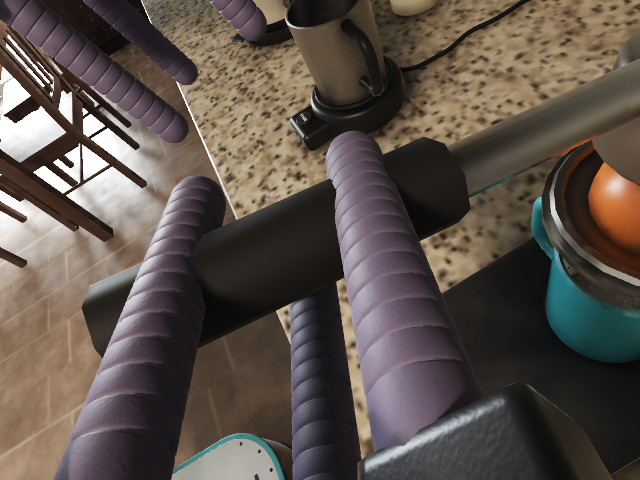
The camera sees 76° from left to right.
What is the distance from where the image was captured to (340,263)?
10.1cm

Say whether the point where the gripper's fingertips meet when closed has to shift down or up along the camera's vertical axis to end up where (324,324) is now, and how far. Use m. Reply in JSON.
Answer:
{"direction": "down", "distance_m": 0.038}

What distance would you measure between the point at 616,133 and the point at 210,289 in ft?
0.520

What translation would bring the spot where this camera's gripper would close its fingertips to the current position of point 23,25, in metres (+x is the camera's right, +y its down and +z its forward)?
(-0.114, -0.078, 0.032)

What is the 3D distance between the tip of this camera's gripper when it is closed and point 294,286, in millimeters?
47

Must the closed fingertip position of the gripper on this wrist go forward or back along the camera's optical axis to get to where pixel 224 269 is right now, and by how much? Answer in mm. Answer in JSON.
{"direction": "back", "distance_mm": 45}

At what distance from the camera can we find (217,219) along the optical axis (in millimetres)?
116

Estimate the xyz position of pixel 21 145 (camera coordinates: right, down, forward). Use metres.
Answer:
(-1.443, -0.457, 1.984)

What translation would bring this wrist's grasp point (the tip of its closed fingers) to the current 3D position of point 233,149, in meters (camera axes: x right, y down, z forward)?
(-0.119, -0.124, 0.476)

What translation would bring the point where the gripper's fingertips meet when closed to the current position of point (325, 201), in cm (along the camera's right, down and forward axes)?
(1.2, 0.3, -4.0)

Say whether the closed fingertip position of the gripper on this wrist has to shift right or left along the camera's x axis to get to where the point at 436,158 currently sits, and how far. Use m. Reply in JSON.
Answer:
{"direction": "right", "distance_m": 0.040}

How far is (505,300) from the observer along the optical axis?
34.9 cm

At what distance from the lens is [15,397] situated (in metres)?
1.773

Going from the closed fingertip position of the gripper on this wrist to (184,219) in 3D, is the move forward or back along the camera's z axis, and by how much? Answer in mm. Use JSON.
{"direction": "back", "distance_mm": 34}

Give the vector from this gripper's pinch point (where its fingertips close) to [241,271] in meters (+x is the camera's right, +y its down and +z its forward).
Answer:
(-0.007, 0.019, -0.045)

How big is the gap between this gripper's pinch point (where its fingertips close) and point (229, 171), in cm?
47.6

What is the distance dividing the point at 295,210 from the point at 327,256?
0.014 m

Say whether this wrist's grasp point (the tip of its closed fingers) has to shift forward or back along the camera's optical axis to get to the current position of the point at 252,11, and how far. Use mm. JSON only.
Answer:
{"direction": "forward", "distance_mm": 74}

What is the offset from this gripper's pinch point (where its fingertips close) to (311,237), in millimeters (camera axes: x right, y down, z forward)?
(9, 11, -43)

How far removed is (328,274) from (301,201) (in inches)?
0.76
